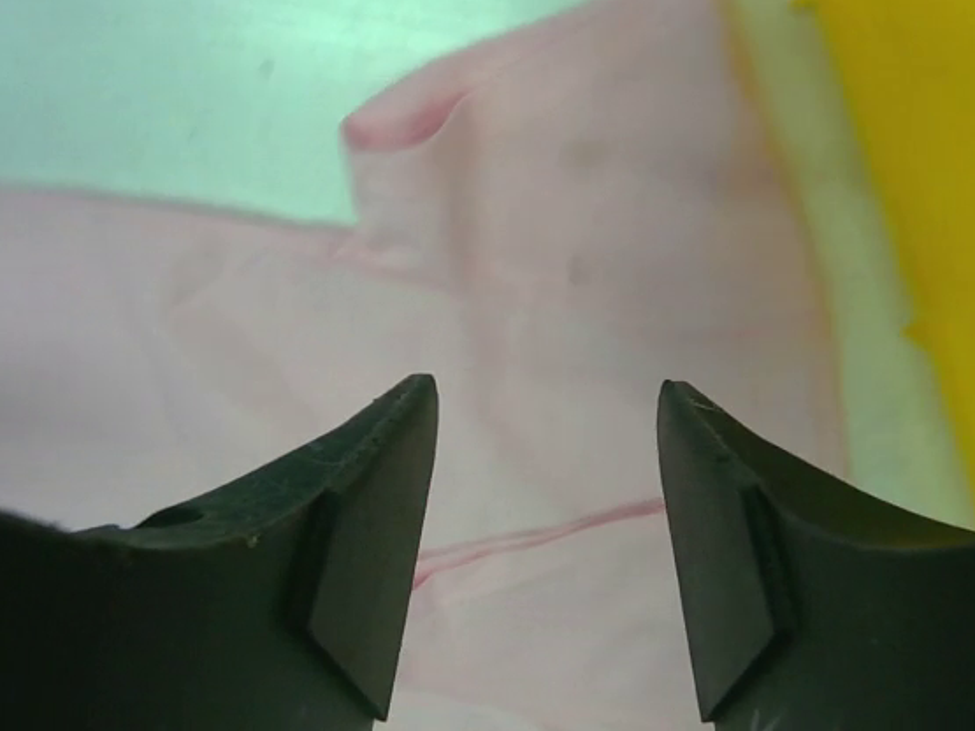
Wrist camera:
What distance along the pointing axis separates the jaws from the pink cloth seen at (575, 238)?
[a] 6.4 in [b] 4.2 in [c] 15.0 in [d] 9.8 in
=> [b] 4.2 in
